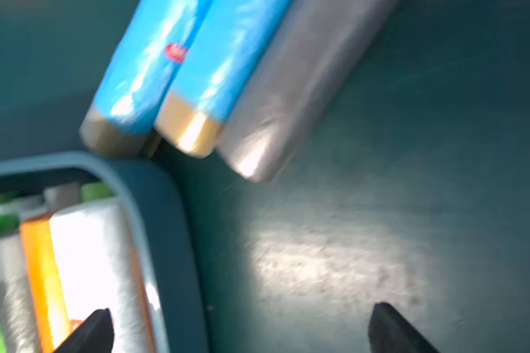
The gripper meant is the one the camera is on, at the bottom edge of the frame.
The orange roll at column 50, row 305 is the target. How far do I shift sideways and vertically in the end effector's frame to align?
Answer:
left by 0.124 m, down by 0.084 m
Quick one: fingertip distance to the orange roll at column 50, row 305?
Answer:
0.169 m
